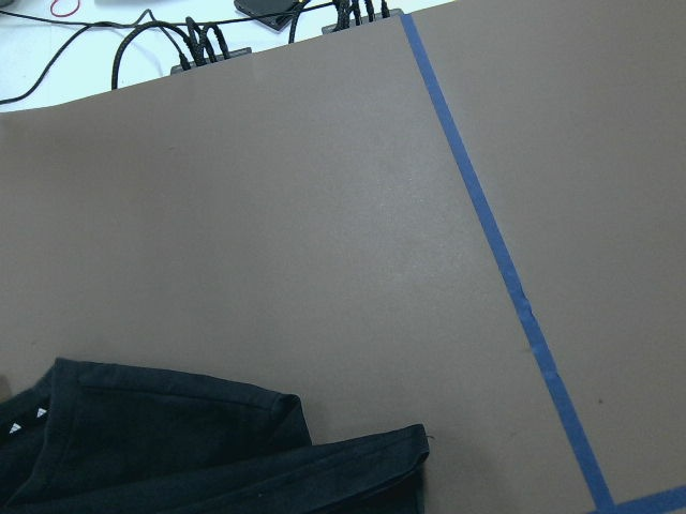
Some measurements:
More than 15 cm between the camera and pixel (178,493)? yes
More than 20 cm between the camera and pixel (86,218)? yes
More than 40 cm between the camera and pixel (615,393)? no
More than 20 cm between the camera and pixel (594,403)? yes
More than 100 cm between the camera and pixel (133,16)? no
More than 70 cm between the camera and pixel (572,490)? no
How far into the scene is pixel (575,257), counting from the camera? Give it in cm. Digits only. 32.8
